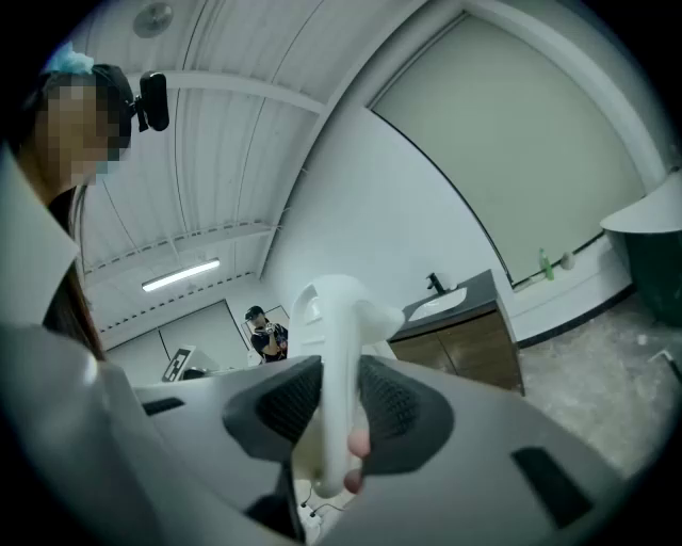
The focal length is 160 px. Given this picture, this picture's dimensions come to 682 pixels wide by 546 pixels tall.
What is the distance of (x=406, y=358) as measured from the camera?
101.7 cm

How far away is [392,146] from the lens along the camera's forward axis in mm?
1056

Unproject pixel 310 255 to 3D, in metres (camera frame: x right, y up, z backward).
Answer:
(-0.436, 0.240, -2.185)

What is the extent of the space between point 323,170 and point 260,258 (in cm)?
227.2

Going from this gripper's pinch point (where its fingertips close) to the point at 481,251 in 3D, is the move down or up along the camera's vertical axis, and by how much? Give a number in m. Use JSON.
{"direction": "up", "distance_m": 0.201}

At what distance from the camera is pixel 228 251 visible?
2.448m

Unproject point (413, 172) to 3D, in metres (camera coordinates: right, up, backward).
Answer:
(0.538, 0.754, -1.032)

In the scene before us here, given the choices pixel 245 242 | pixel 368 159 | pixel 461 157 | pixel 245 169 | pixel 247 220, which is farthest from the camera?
pixel 245 242

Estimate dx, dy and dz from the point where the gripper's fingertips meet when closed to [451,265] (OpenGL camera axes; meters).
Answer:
(0.818, 0.111, -0.956)

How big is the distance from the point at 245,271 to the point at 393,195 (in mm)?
3487

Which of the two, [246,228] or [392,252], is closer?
[392,252]

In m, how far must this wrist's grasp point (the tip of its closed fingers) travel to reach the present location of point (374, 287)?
1.543

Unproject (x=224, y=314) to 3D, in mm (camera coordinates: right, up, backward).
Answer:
(-2643, -926, -3080)

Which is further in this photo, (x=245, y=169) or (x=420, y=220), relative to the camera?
(x=245, y=169)

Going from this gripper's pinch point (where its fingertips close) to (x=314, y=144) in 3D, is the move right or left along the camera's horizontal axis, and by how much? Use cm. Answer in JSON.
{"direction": "left", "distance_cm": 30.5}

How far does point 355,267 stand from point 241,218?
1763 millimetres

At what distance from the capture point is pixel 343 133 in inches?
50.35

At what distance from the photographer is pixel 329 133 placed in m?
1.371

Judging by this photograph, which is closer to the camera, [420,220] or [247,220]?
[420,220]

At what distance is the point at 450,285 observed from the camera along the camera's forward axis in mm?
1104

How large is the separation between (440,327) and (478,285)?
1.163 ft

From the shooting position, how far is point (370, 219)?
1.415 meters

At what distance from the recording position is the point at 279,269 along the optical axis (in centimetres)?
299.5

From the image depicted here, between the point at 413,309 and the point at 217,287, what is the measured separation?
3.900m

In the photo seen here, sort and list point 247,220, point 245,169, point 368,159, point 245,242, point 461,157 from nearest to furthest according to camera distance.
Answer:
point 461,157, point 368,159, point 245,169, point 247,220, point 245,242

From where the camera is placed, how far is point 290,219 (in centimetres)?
226.2

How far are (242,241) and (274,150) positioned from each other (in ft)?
5.361
